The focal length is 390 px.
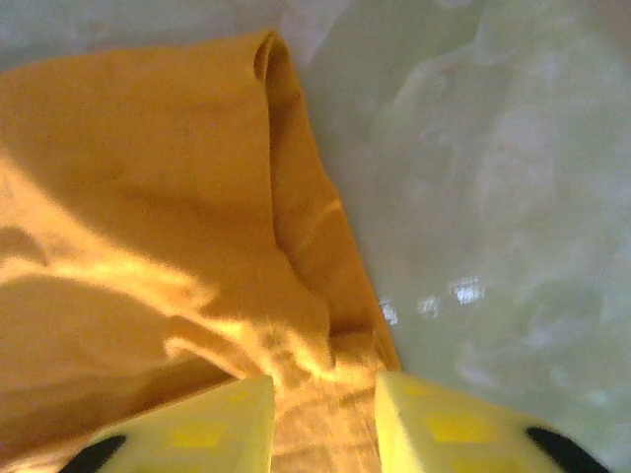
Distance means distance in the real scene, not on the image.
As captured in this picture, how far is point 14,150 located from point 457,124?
122mm

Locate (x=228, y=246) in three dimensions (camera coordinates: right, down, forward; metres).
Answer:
(-0.026, 0.003, 0.110)

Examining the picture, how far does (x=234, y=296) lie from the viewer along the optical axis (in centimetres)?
10.7

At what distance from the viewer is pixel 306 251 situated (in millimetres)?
119

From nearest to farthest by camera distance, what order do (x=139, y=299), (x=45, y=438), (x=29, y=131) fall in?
1. (x=29, y=131)
2. (x=139, y=299)
3. (x=45, y=438)

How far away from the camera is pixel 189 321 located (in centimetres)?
11.9

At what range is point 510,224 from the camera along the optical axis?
0.384ft

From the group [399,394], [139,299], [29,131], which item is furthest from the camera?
[139,299]

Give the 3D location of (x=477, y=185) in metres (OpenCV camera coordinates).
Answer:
(0.048, -0.015, 0.114)

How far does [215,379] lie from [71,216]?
2.81 inches

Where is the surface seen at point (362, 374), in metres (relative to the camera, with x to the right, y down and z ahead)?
(0.014, 0.045, 0.124)

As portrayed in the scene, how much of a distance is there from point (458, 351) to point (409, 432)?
7.7 cm

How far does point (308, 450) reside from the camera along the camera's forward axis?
0.468 ft

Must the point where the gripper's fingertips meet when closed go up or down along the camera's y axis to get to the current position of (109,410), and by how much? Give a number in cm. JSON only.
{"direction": "down", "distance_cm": 2.8}

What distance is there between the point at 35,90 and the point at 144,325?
0.077 meters

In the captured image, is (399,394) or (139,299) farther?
(139,299)

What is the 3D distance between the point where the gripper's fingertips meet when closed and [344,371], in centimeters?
3.3

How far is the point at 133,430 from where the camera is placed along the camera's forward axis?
0.065m

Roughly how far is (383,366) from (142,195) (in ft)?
0.294

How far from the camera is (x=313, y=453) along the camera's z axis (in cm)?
14.3

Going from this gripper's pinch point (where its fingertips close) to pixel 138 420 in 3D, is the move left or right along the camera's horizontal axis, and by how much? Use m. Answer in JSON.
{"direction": "left", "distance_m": 0.034}

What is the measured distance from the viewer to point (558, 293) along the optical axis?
0.123 m

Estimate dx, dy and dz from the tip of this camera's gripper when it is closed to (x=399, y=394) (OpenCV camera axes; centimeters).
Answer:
(1.4, -0.5, -1.7)

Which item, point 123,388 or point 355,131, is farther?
point 123,388

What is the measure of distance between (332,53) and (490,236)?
72 mm

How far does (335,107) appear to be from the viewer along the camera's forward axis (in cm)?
10.9
